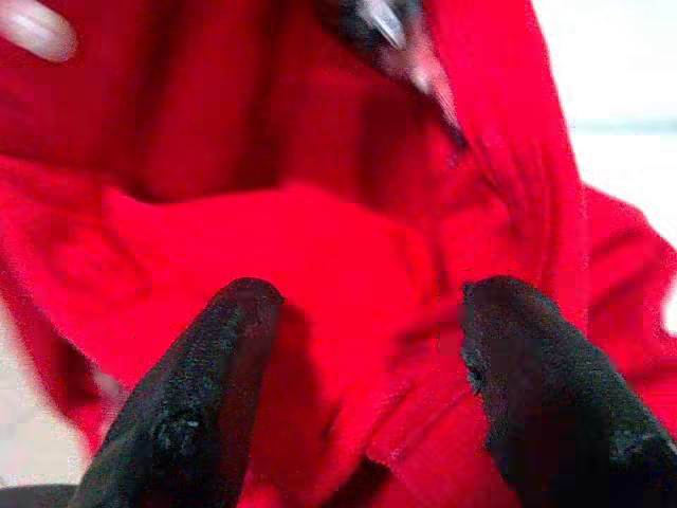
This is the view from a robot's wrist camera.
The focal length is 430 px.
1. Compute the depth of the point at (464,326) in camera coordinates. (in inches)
4 inches
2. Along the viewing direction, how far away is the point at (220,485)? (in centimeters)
6 centimeters
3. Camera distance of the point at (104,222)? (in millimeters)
121 millimeters
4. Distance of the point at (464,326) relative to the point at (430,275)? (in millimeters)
35 millimeters
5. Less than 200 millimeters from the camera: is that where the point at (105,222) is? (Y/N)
Y
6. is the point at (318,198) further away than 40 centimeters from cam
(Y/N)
N
